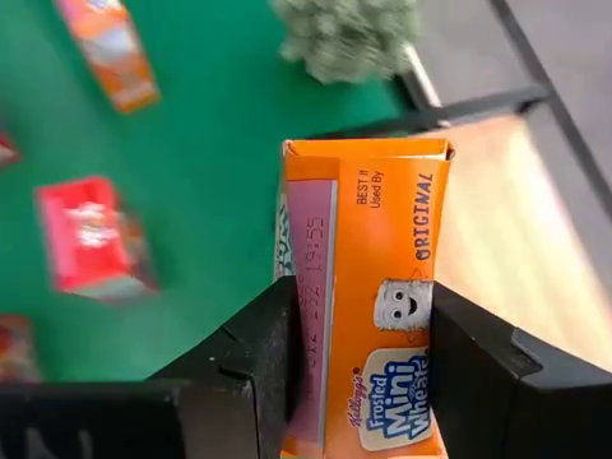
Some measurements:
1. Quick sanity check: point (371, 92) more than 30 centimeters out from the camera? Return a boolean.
true
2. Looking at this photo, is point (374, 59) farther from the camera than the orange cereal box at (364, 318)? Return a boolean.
true
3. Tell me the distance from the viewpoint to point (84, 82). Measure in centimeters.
44.1 centimeters
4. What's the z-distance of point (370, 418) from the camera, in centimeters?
8.6 centimeters
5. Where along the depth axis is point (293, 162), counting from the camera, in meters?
0.088 meters
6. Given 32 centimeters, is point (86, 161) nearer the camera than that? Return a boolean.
false
